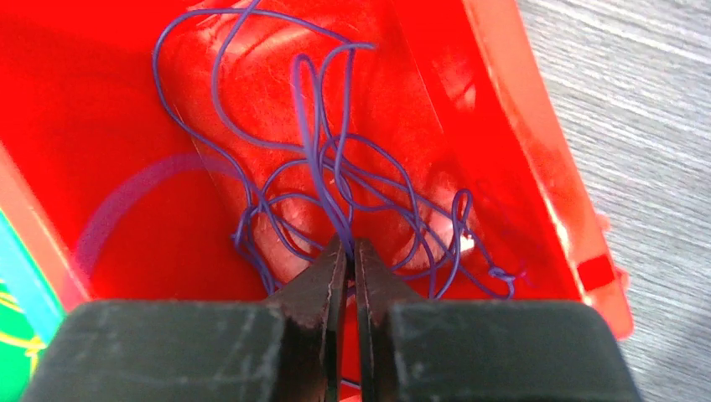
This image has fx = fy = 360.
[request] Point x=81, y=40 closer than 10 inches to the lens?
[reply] yes
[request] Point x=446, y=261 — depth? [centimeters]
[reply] 15.6 centimeters, roughly.
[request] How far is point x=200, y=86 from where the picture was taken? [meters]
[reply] 0.148 meters or so.
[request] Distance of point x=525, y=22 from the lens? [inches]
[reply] It's about 5.5 inches away.
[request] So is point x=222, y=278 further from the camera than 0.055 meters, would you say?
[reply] yes
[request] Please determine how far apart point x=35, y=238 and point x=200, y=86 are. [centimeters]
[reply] 8.8 centimeters or so.
